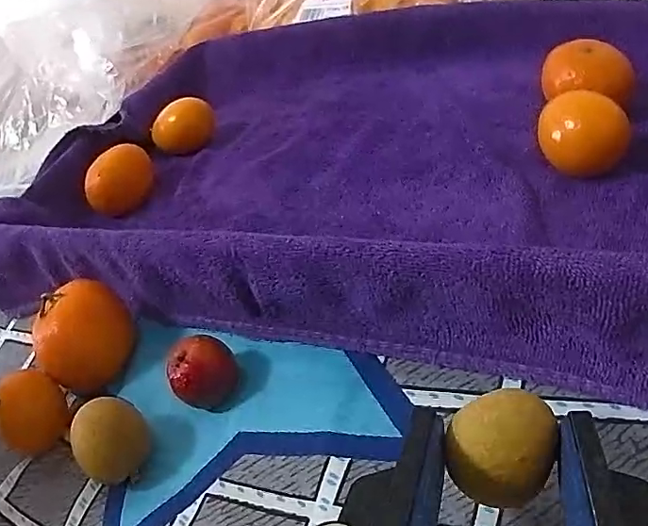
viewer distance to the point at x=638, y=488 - 8.0 cm
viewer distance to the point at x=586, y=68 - 21.2 cm
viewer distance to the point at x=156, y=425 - 18.7 cm
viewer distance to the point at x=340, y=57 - 34.1 cm
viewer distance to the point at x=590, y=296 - 12.5 cm
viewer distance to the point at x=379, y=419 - 15.9 cm
